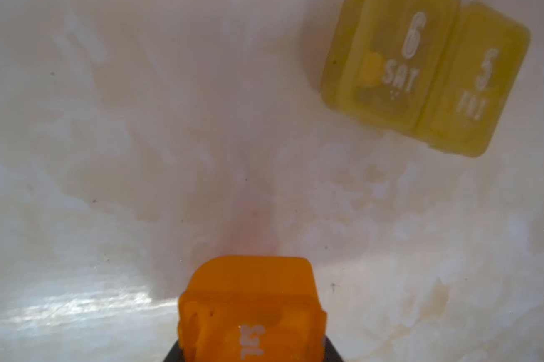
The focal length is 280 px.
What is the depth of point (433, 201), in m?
0.128
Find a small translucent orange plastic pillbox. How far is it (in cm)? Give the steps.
Location: (261, 341)
Edges: (181, 348), (323, 354)
Apparent size = √((323 - 181)² + (354 - 348)²) = 142 px
True size ≈ 3.9 cm
Distance = focal length × true size / apparent size = 280 × 3.9 / 142 = 7.7 cm
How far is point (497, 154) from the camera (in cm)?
12.9
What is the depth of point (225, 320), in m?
0.075
